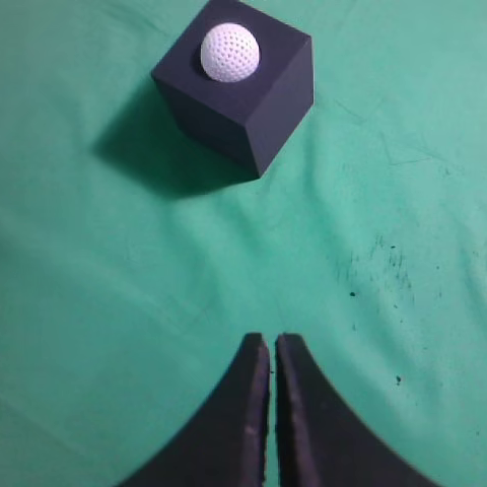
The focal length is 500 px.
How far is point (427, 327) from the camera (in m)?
0.35
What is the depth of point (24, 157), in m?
0.43
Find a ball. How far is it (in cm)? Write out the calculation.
Pixel: (230, 52)
Opposite edges: (229, 22), (229, 82)
Apparent size = 82 - 22 = 60 px
Real size ≈ 4.1 cm
Depth = focal length · real size / apparent size = 500 · 4.1 / 60 = 34.2 cm
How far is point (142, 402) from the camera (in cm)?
35.4
